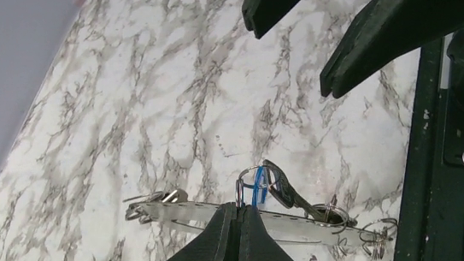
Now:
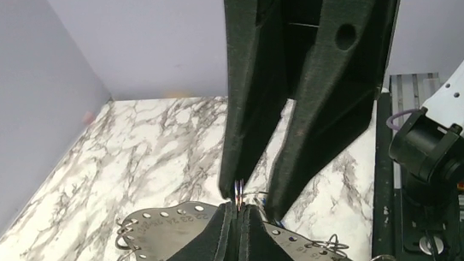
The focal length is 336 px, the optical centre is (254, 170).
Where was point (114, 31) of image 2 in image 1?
out of view
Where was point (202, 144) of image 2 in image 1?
[214, 31]
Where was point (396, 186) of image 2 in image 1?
[442, 86]
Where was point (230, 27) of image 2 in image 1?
moved
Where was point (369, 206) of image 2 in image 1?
[408, 110]
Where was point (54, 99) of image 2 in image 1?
out of view
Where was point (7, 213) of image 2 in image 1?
[13, 116]
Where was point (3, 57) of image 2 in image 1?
out of view
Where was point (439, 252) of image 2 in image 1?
out of view
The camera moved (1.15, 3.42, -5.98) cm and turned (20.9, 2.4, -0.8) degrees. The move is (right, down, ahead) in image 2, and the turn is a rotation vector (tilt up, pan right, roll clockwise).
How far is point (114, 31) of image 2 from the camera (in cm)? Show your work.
In image 1: out of view, so can't triangulate
Depth ≈ 78.2 cm
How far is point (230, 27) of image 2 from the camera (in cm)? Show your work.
In image 1: it moved, so can't triangulate
Depth ≈ 15.1 cm
